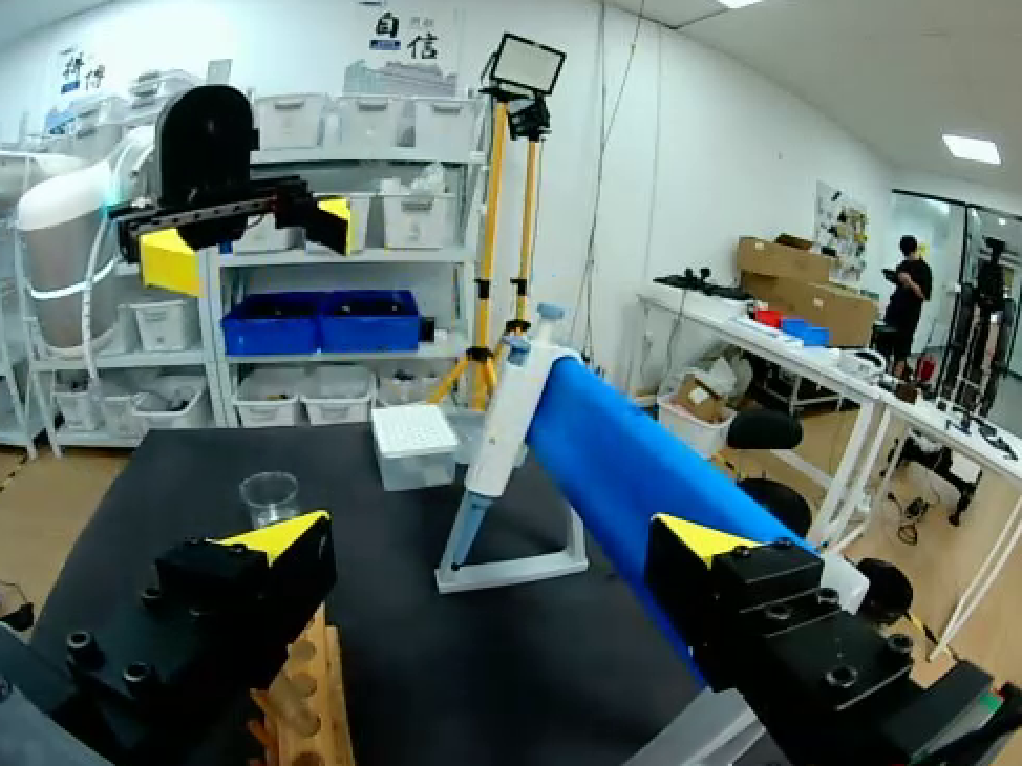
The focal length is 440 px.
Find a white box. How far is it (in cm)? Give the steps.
Location: (412, 435)
Opposite edges: (377, 451), (456, 441)
Size in the image = √((456 - 377)² + (451 - 441)²) = 80 px
Physical size ≈ 10.6 cm
Distance from the camera = focal length × physical size / size in the image = 440 × 10.6 / 80 = 58.3 cm
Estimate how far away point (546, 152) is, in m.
2.291
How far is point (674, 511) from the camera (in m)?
0.174
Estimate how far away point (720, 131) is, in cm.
258.0
